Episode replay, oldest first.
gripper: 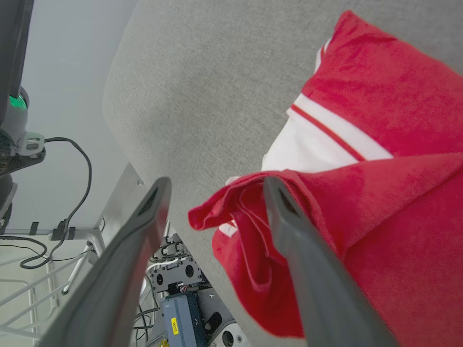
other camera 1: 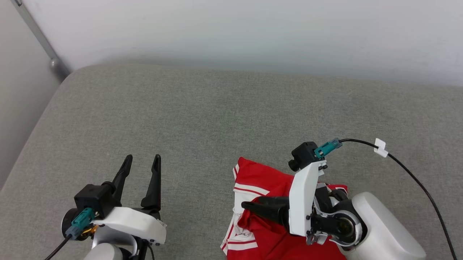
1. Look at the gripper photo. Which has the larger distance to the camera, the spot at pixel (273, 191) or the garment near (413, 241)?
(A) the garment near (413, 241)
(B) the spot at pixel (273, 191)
A
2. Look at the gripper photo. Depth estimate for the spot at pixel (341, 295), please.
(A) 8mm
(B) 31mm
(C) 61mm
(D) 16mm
C
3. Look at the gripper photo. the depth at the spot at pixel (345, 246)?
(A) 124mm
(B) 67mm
A
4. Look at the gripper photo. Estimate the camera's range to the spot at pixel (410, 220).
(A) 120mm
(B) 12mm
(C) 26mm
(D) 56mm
A
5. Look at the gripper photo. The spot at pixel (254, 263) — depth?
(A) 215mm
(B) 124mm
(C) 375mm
B
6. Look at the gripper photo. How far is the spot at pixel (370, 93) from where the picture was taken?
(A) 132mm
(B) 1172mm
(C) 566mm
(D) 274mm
A
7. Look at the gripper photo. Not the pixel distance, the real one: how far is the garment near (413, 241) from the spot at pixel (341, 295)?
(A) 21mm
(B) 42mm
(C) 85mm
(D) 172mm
C
